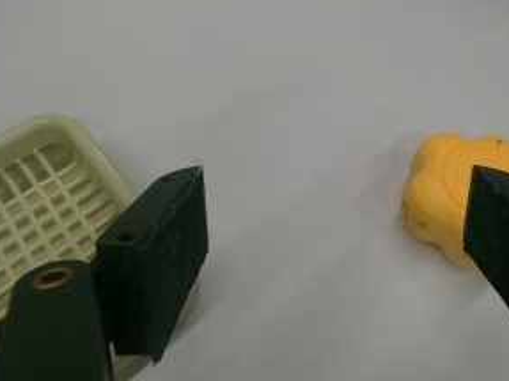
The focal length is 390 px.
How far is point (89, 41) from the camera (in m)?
0.27
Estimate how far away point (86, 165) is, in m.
0.19
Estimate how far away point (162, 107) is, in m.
0.24
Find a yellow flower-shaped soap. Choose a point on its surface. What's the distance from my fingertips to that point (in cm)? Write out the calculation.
Where the fingertips would meet: at (329, 194), depth: about 11.4 cm
Yellow flower-shaped soap: at (446, 158), depth: about 17.4 cm
Forward = object depth - fingertip depth = 17.4 - 11.4 = 6.0 cm
Right of the fingertips: about 5.8 cm
Down from the fingertips: about -1.2 cm
Straight-line distance = sqrt(forward^2 + right^2 + down^2) = sqrt(6.0^2 + 5.8^2 + (-1.2)^2) = 8.4 cm
